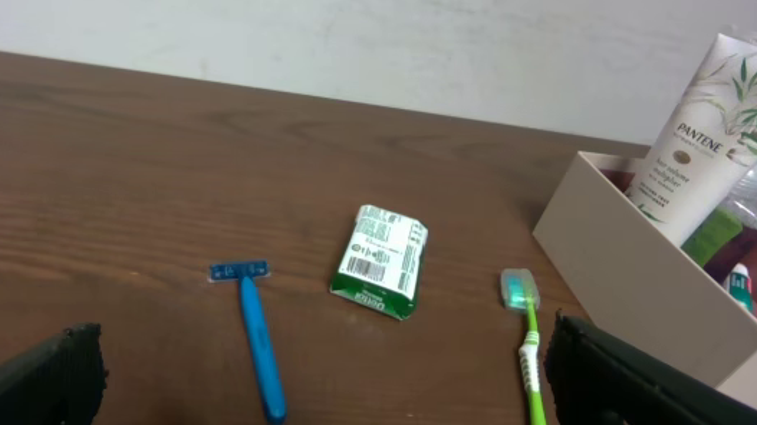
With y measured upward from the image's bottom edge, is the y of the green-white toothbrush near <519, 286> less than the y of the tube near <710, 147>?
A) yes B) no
A) yes
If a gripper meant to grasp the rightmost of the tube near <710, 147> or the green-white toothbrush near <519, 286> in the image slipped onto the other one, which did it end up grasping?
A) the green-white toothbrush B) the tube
A) the green-white toothbrush
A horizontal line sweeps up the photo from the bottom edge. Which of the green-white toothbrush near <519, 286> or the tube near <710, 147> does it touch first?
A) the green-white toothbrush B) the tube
A) the green-white toothbrush
